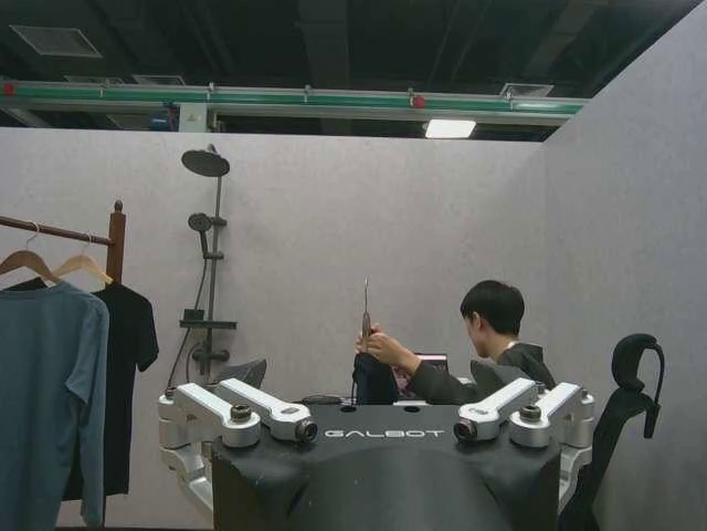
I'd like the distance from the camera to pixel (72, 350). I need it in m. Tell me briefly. About 1.21 meters from the camera.
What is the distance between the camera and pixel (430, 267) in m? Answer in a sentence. That's 2.41 meters.
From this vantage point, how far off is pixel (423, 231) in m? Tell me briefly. About 2.44 meters from the camera.
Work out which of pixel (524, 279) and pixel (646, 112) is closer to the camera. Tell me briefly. Going with pixel (646, 112).
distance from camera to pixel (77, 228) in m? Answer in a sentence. I'd estimate 2.40 meters.
